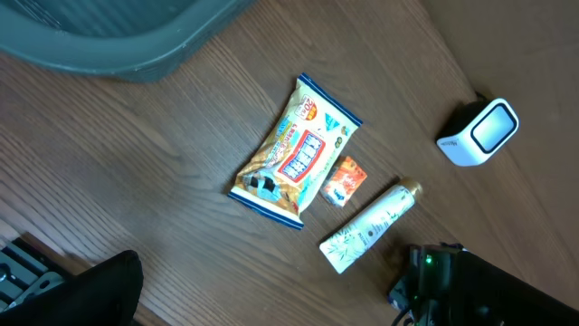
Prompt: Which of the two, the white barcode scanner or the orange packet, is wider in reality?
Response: The white barcode scanner

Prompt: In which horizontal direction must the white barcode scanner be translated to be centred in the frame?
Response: Left

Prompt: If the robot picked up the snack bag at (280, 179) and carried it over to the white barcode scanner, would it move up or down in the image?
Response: Up

